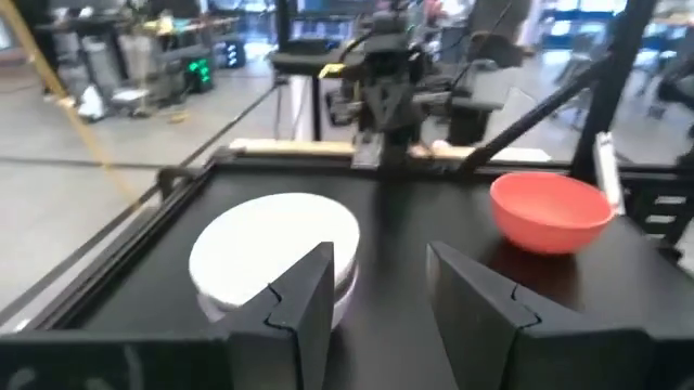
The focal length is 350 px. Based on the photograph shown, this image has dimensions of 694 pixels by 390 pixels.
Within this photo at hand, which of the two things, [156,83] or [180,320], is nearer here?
[180,320]

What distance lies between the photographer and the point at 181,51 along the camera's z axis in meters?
4.044

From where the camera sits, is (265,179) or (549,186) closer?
(549,186)

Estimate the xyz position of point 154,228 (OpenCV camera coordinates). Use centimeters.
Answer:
(-28.9, 4.4, 51.7)

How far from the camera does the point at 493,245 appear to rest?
50.3 cm

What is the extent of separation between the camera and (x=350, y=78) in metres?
0.536

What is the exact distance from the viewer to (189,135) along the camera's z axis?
321.2 centimetres

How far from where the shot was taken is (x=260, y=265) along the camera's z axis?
12.58 inches

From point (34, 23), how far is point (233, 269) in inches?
174.76

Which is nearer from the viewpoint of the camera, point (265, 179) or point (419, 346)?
point (419, 346)

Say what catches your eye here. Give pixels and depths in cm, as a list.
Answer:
- white bowl (275, 255): 33.5 cm
- red bowl (548, 211): 52.3 cm

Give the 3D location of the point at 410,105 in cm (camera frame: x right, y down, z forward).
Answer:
(8.7, -13.4, 50.5)

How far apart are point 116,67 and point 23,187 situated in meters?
1.925

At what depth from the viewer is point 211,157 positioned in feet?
2.367

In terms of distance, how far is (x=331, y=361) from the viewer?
34.2cm

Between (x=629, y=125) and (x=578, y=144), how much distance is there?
3.265 metres

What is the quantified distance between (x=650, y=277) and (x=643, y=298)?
0.051 meters

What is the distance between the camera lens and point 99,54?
3.585 meters
